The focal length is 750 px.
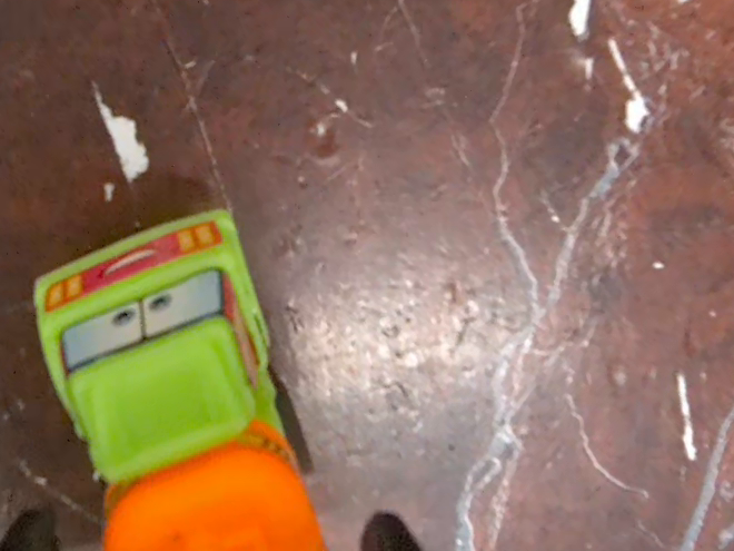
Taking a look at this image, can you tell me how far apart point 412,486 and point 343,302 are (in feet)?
0.109

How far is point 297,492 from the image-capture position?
0.093 m

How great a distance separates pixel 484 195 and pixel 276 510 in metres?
0.058

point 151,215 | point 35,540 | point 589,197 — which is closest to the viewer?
point 35,540

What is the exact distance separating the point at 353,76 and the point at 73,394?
59mm

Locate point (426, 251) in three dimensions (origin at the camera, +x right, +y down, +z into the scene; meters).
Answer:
(0.009, -0.004, 0.125)

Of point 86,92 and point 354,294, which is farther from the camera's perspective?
point 354,294

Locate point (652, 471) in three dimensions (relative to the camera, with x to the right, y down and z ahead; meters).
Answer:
(0.047, 0.030, 0.151)

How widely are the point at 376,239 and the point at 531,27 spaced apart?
0.128ft

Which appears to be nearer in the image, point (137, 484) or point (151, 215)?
point (137, 484)

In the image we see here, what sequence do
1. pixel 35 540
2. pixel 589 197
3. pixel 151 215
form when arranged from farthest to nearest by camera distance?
pixel 589 197 > pixel 151 215 > pixel 35 540

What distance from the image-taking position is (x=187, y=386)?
88 mm

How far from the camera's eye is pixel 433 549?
0.465ft

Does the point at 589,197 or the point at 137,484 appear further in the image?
the point at 589,197

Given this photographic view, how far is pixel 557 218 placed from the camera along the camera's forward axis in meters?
0.131

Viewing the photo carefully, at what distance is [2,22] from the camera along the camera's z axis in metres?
0.094

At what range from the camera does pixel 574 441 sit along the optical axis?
0.144 metres

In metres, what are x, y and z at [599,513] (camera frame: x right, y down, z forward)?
(0.038, 0.037, 0.150)

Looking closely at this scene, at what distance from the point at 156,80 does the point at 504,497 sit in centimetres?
8.9

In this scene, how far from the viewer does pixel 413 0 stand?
0.112 meters

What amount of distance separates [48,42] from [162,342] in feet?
0.145

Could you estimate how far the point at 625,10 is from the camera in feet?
0.405

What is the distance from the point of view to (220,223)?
10.4 cm
